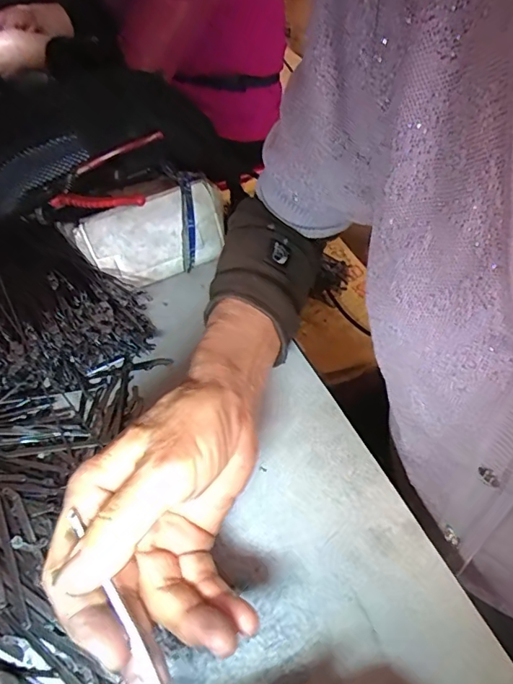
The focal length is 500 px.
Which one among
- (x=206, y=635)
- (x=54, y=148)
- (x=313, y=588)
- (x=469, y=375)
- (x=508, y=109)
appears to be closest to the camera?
(x=508, y=109)

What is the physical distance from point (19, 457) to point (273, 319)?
0.636 feet

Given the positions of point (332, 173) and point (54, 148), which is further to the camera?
point (54, 148)

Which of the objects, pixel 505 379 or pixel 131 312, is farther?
pixel 131 312

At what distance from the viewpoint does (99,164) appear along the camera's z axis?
0.465 metres

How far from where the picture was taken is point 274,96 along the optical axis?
100.1 centimetres

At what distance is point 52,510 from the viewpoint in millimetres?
304

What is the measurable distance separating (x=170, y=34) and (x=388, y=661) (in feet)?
2.581

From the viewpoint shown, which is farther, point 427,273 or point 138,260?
point 138,260

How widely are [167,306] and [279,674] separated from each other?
28.8 cm

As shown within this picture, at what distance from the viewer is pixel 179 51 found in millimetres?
737

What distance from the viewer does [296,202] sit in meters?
0.334

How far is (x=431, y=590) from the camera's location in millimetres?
267

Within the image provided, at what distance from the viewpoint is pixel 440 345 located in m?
0.220

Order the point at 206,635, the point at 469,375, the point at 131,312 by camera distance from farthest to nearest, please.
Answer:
the point at 131,312 → the point at 469,375 → the point at 206,635

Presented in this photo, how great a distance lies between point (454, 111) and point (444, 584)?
229mm

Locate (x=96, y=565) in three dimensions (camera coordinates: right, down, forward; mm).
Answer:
(-61, 85, 193)

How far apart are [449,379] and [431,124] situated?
10.9 cm

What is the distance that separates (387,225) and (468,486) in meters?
0.140

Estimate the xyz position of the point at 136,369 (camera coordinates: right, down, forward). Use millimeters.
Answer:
(-94, 21, 390)

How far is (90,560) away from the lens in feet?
0.633

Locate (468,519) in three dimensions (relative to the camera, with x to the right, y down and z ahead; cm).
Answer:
(11.4, 9.6, 27.5)

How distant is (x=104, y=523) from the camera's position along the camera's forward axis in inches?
7.79
